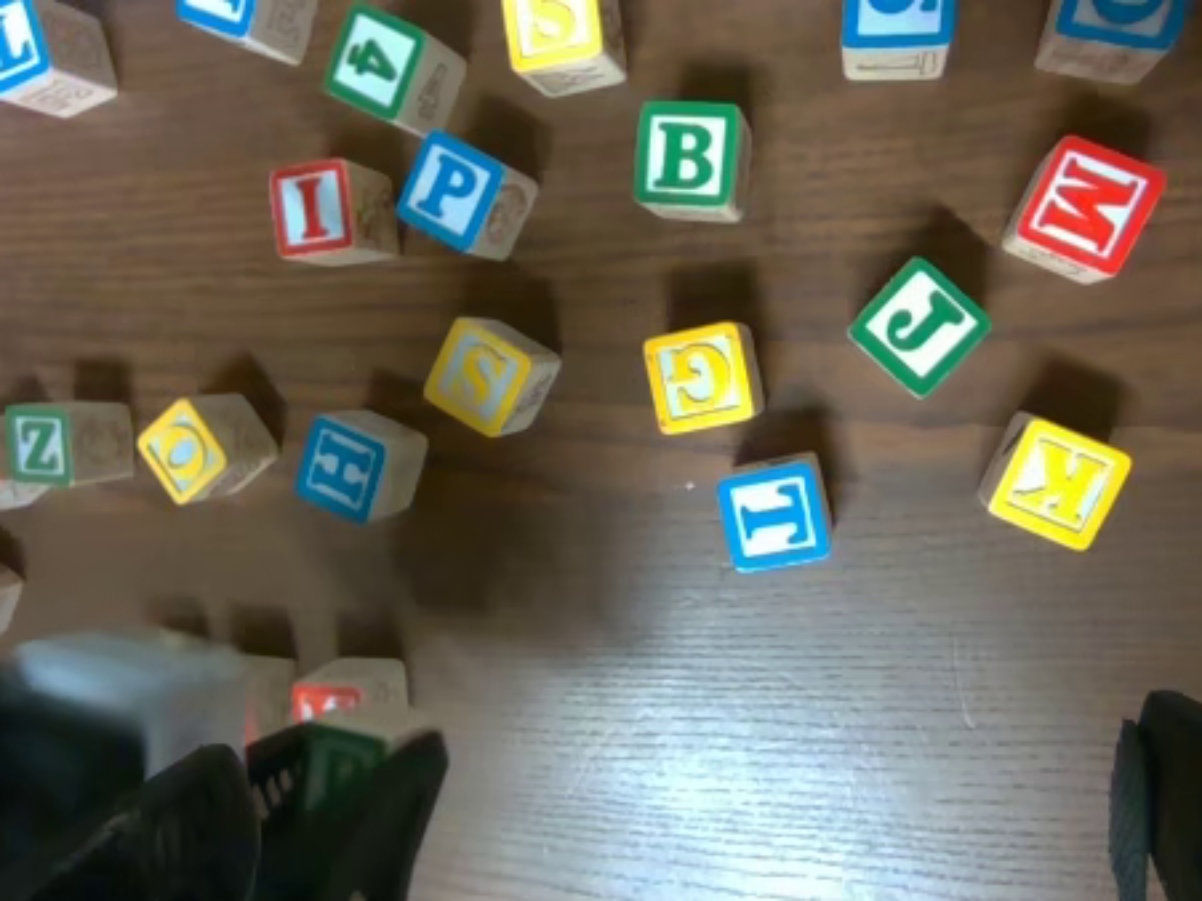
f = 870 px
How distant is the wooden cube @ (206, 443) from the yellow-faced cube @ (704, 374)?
7.3 in.

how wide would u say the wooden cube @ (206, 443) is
1.6 in.

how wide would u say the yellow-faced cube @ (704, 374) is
1.3 in.

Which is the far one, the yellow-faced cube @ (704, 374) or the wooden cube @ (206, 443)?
The wooden cube.

